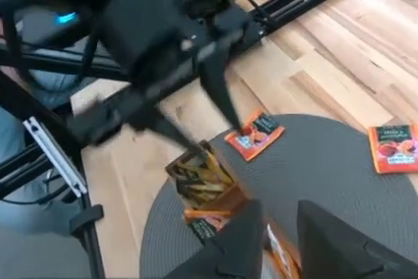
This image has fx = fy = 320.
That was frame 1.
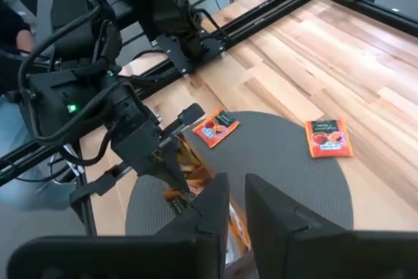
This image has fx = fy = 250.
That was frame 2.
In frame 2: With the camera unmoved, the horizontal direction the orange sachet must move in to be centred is left.
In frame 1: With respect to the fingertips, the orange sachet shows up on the right side of the frame.
